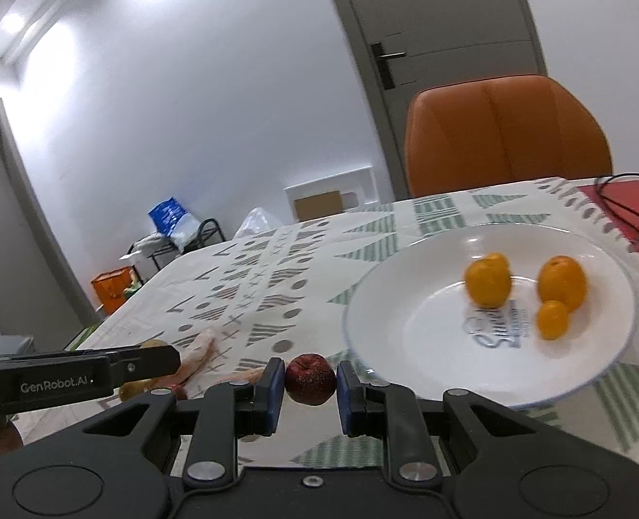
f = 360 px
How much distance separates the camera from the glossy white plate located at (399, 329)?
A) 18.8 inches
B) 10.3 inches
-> B) 10.3 inches
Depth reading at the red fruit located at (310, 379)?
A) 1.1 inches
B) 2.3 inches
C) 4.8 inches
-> C) 4.8 inches
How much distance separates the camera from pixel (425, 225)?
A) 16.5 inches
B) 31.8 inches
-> A) 16.5 inches
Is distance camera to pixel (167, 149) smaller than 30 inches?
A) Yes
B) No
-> B) No
